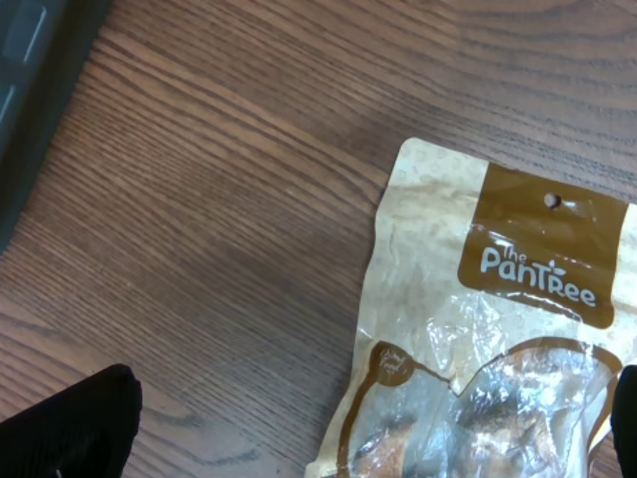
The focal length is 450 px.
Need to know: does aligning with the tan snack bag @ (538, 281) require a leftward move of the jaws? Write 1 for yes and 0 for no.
0

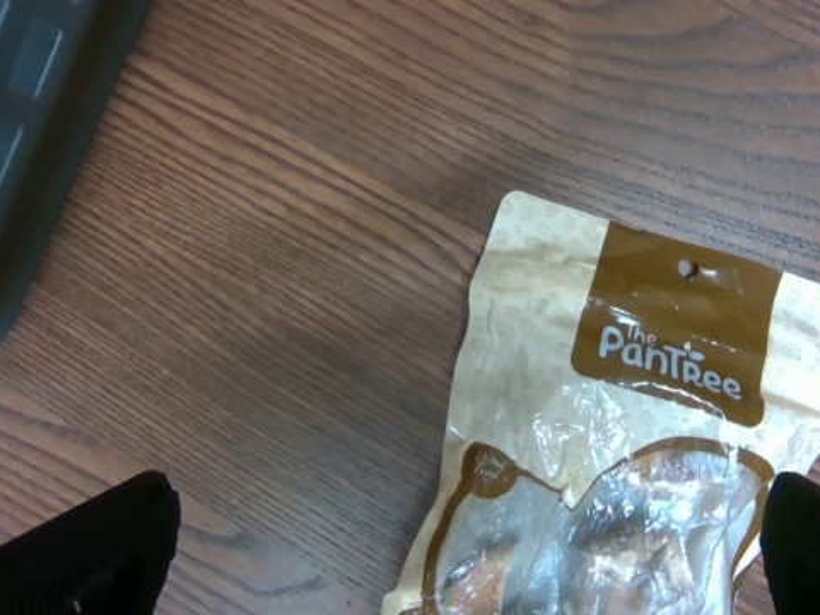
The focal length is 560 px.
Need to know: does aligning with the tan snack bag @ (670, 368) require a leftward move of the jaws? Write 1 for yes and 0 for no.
0

